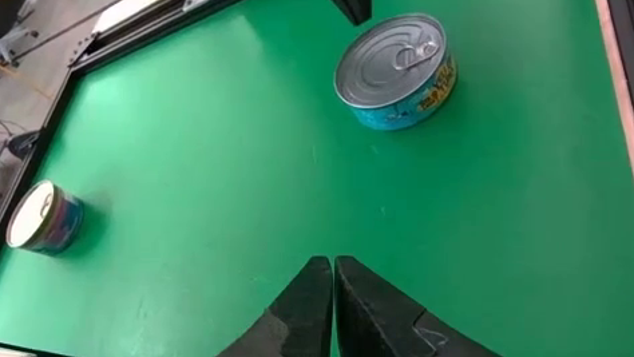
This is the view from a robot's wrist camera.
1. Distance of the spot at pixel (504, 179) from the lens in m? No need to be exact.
Around 0.26 meters.
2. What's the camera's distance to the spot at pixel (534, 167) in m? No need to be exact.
The spot at pixel (534, 167) sits about 0.26 meters away.
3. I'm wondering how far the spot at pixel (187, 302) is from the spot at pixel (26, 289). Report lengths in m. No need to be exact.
That's roughly 0.28 meters.
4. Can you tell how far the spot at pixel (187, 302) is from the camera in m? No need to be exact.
Depth: 0.35 meters.
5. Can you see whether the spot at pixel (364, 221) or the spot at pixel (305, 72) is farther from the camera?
I'd go with the spot at pixel (305, 72).
